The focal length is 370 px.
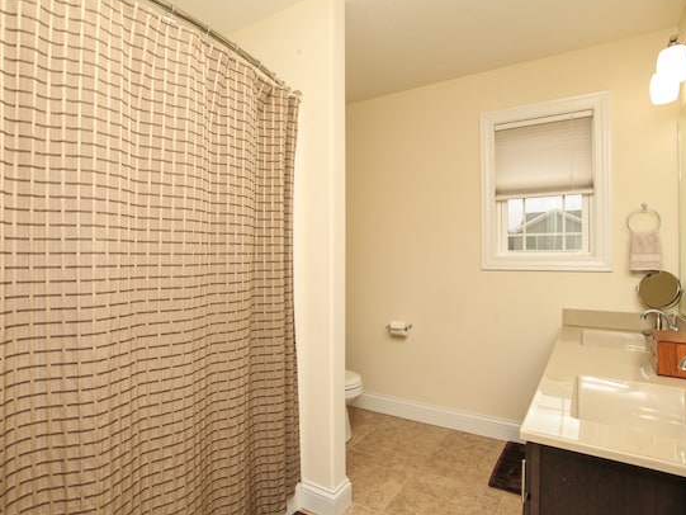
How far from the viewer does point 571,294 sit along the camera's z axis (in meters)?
2.24

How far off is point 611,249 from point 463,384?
4.03 ft

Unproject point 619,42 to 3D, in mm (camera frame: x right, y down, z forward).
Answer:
(1540, -1199, 2115)

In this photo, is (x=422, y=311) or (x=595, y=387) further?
(x=422, y=311)

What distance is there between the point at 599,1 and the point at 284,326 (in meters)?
2.13

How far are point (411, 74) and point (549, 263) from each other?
1510 mm

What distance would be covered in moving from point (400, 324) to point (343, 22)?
193 cm

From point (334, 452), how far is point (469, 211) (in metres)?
1.71

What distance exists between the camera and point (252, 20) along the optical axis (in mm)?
1905

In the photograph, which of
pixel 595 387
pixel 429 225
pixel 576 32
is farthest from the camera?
pixel 429 225

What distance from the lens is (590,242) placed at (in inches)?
87.8

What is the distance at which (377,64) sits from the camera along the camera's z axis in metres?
2.38

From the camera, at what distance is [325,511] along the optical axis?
1.70 m

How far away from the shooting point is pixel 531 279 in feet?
7.70

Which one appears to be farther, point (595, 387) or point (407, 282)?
point (407, 282)

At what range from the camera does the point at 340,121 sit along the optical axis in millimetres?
1730

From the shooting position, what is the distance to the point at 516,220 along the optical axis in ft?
8.14

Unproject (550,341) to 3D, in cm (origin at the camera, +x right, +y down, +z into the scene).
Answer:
(127, 52, 229)

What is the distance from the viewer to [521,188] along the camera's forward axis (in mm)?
2418

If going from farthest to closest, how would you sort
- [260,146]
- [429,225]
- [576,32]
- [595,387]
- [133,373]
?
1. [429,225]
2. [576,32]
3. [260,146]
4. [595,387]
5. [133,373]

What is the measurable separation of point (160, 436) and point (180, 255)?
1.85ft

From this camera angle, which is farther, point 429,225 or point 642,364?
point 429,225

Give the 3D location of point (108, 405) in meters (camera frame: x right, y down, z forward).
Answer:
(-0.62, 0.39, 0.97)
